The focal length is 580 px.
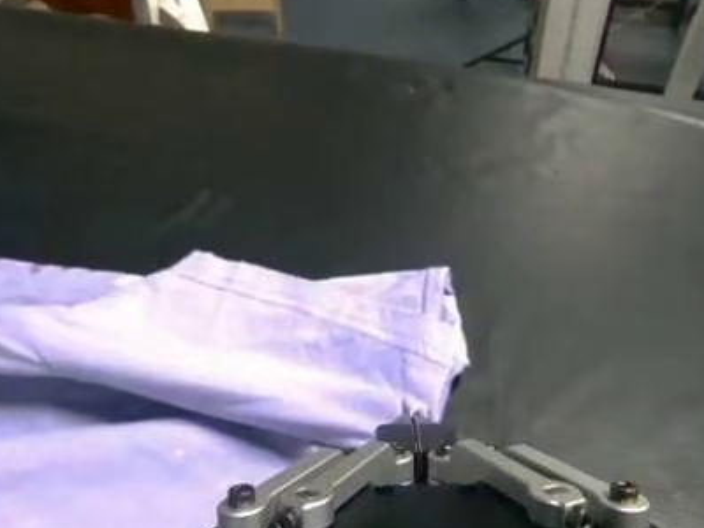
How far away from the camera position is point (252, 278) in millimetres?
312

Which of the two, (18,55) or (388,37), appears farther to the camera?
(388,37)

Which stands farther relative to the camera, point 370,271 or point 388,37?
point 388,37

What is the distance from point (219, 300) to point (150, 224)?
0.103m

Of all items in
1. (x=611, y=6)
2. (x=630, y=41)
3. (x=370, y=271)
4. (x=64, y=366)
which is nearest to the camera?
(x=64, y=366)

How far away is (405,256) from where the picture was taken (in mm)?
347

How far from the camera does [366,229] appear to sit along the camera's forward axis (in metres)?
0.366

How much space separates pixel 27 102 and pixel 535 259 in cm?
42.7

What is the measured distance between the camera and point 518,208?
1.244ft

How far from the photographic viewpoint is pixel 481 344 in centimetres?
29.5

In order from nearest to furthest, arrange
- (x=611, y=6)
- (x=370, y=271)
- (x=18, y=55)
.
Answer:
(x=370, y=271), (x=18, y=55), (x=611, y=6)

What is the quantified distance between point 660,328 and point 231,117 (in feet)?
1.139

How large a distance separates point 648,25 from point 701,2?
6.199 feet

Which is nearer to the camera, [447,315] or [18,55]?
[447,315]

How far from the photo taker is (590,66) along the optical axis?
1160mm

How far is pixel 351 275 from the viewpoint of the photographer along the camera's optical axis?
0.334 m

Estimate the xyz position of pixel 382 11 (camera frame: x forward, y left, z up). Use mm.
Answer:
(2928, -158, 1248)

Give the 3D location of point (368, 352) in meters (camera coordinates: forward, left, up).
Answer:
(0.275, -0.008, -0.043)

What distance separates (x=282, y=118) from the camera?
18.49 inches

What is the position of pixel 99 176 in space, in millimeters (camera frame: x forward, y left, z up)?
(414, 174, 60)

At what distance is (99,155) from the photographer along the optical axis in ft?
1.420

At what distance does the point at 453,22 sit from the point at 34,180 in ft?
9.025

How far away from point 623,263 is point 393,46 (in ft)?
8.103
